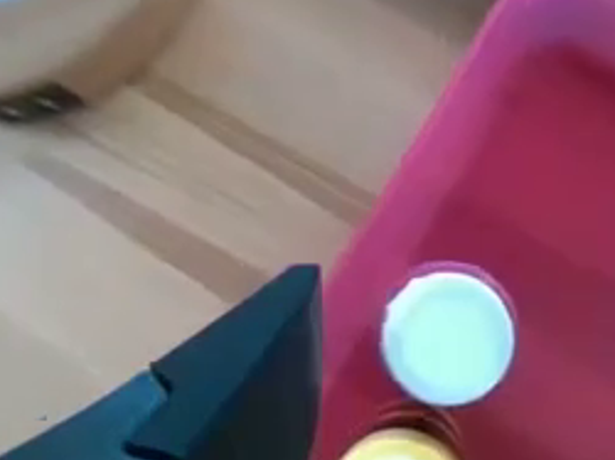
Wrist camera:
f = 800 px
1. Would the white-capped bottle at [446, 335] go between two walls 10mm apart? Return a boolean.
False
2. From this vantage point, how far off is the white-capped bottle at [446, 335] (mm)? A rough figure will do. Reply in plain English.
Its depth is about 163mm.
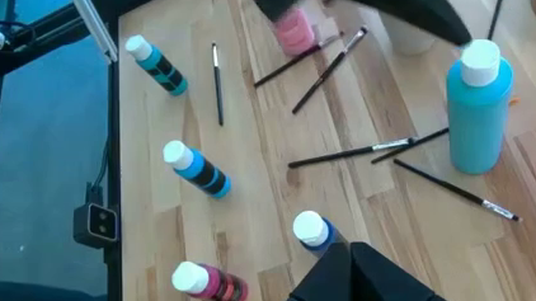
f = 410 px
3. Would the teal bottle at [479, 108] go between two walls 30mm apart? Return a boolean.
False
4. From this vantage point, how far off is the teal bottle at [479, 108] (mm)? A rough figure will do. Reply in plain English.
Its depth is about 318mm.
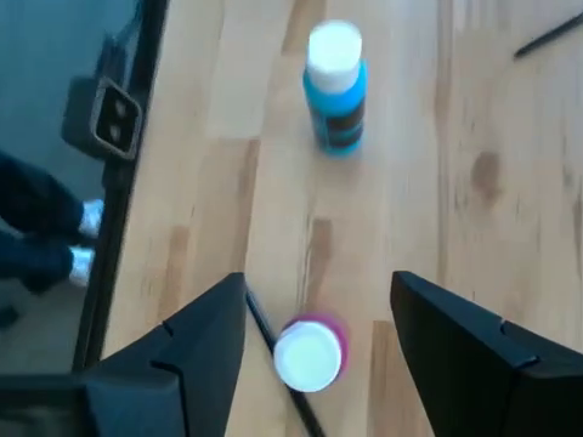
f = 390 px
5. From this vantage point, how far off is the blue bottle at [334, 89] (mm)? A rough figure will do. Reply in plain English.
Its depth is about 196mm.
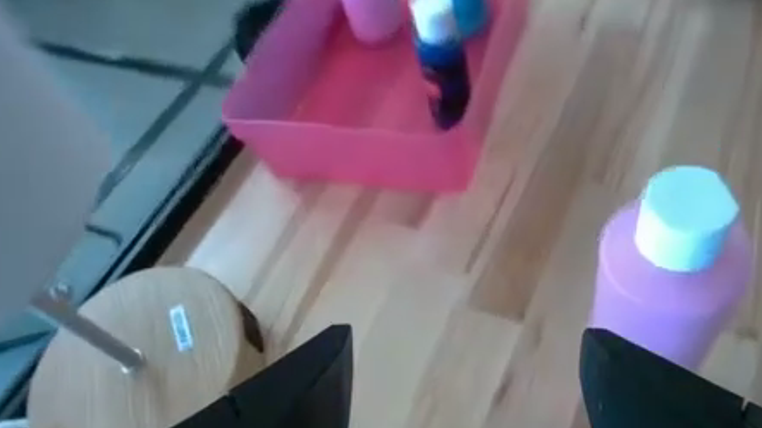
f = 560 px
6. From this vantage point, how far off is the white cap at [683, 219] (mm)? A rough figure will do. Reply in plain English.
Its depth is about 163mm.
